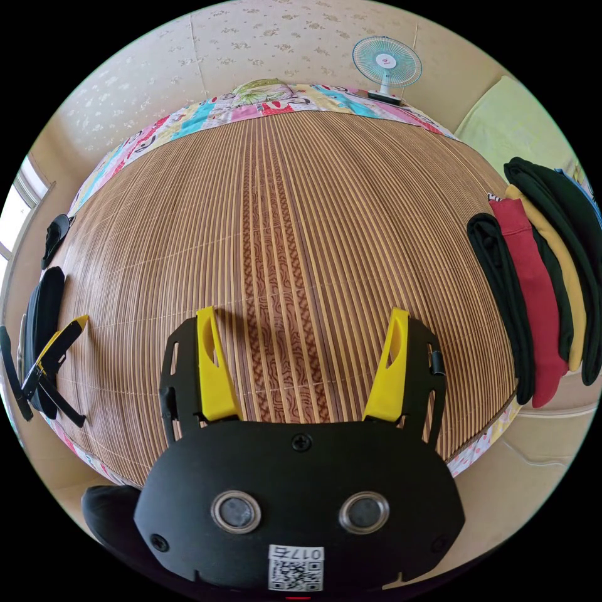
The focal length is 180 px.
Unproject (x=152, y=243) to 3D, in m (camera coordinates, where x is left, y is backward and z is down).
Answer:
(0.231, -0.207, -0.101)

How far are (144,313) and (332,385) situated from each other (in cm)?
24.3

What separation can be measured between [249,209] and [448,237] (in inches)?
12.02

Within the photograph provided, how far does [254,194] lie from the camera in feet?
0.753

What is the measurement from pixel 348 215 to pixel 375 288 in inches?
4.28

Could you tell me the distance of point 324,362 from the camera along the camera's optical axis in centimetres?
16.7

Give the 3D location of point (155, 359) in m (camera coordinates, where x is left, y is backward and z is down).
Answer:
(0.170, -0.162, 0.059)

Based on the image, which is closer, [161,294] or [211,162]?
[161,294]

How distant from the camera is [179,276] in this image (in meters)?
0.192

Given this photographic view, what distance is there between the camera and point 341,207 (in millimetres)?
218

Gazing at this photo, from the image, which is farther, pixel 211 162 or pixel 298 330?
pixel 211 162

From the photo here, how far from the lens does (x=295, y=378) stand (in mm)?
162

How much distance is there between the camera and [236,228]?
0.212 metres

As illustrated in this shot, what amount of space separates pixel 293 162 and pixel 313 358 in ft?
1.051

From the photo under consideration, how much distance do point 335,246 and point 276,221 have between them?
8.4 cm

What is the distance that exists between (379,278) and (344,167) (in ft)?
0.711

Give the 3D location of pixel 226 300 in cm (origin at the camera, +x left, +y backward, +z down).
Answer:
(8.1, -18.4, -0.9)

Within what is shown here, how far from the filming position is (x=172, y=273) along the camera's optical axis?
0.633ft

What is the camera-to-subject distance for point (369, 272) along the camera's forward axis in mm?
191

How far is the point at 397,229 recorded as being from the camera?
204 mm
